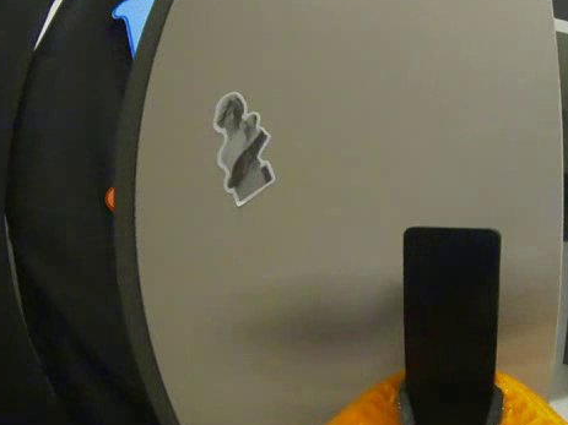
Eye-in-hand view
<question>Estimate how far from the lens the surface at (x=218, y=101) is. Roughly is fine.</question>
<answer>approximately 9 in</answer>
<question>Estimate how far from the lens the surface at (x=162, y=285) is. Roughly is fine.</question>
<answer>approximately 9 in</answer>
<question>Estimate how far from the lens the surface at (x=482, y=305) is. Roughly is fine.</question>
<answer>approximately 5 in</answer>
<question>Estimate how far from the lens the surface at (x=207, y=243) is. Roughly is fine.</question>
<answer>approximately 9 in</answer>
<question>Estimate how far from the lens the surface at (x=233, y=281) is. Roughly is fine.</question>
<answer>approximately 9 in</answer>
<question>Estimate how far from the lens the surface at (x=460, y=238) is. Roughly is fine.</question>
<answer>approximately 5 in</answer>
